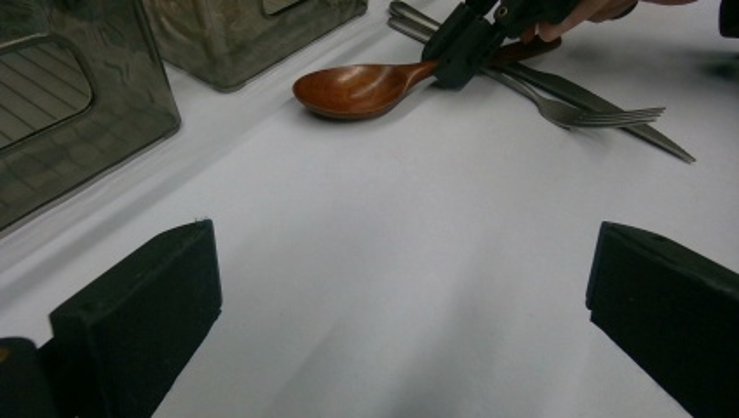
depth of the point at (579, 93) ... 24 centimeters
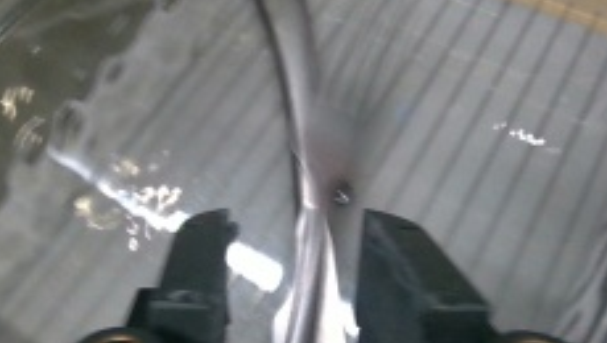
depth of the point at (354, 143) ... 20 centimeters
